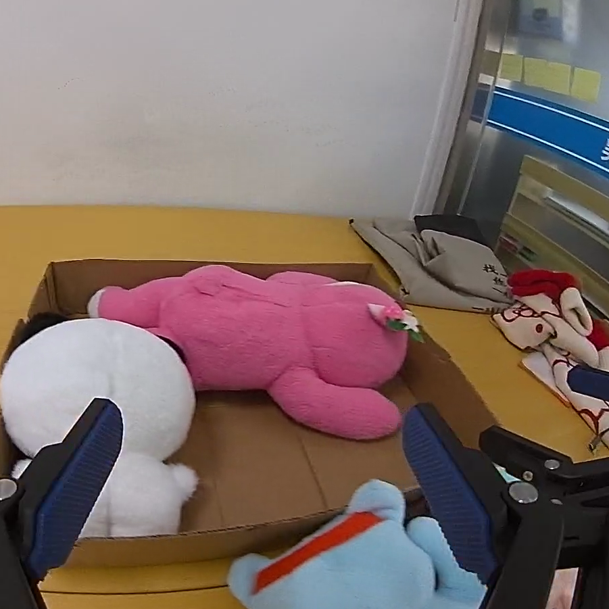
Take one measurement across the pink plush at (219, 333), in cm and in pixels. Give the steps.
Actual span ~ 36.4 cm
Edges: (87, 307), (400, 370)
Apparent span = sqrt((400 - 87)**2 + (370 - 307)**2) = 319 px
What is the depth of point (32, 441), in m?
0.25
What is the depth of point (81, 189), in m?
0.84
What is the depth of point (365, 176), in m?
1.01
